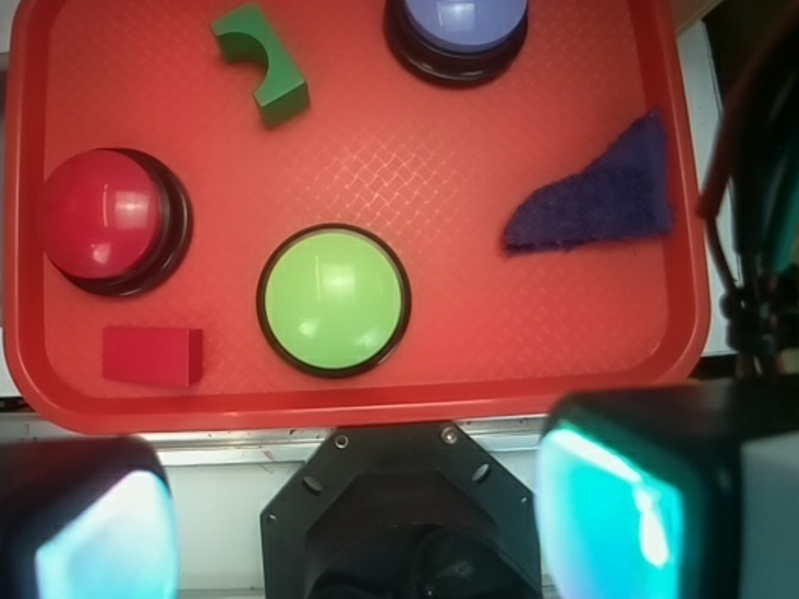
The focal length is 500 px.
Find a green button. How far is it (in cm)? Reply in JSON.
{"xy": [333, 297], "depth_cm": 26.3}
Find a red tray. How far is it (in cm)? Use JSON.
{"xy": [34, 374], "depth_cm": 28.6}
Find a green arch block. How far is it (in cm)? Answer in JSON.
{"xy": [265, 62], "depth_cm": 29.5}
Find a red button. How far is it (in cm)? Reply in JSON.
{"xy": [108, 217], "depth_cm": 26.4}
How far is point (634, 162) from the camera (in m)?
0.289
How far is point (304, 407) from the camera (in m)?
0.283
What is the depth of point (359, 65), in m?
0.307
